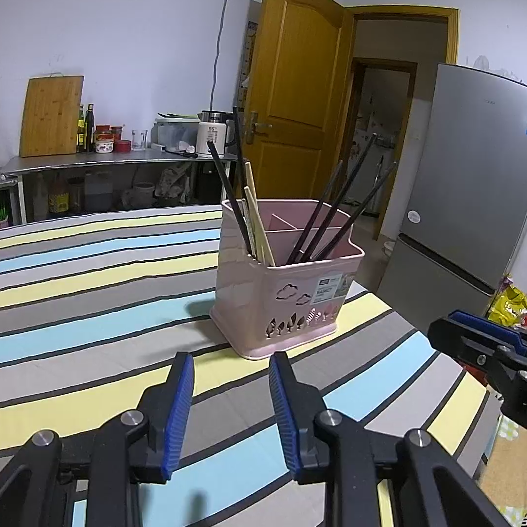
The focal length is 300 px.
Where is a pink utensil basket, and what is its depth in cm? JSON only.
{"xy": [265, 310], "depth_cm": 28.4}
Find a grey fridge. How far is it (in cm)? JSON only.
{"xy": [470, 208], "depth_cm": 82.7}
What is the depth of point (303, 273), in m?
0.278
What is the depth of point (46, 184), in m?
1.266
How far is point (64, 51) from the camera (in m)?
1.044
